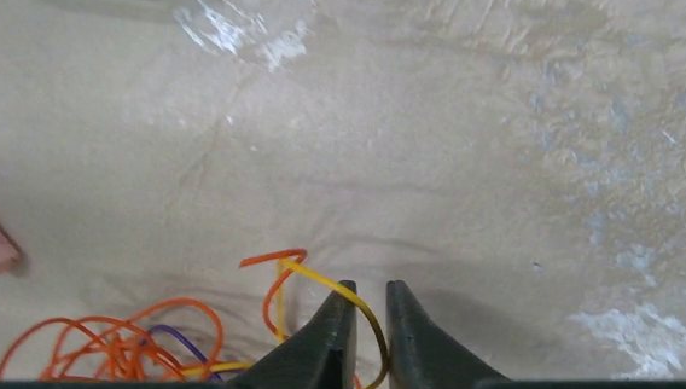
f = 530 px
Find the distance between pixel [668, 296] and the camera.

6 inches

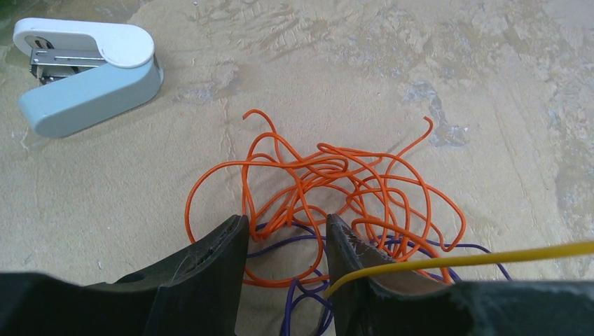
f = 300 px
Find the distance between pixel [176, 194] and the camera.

6 inches

